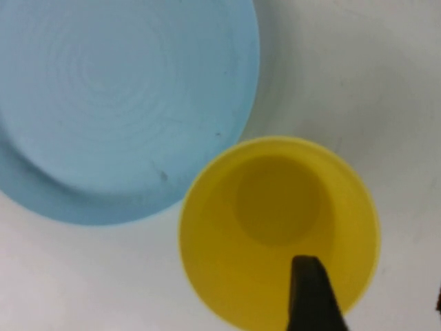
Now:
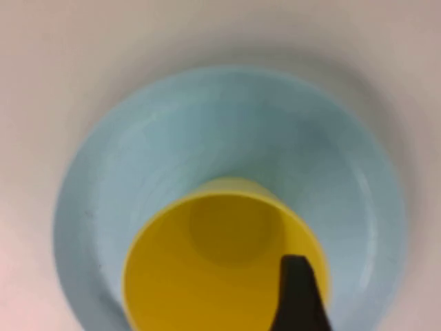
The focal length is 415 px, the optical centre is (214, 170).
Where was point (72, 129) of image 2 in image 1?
out of view
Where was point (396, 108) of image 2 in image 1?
out of view
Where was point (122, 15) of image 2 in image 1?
out of view
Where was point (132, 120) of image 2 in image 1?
out of view
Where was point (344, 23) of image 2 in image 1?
out of view
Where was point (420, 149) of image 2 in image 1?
out of view
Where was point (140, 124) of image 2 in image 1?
out of view
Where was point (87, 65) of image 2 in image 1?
out of view
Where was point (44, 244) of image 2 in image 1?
out of view
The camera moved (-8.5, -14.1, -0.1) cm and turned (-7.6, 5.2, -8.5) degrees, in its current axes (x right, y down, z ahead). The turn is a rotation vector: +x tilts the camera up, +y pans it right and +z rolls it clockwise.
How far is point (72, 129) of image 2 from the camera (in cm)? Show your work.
Same point in image 1: out of view, so can't triangulate
Depth: about 24.6 cm
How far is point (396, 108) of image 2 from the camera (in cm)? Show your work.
Same point in image 1: out of view, so can't triangulate
Depth: about 23.0 cm
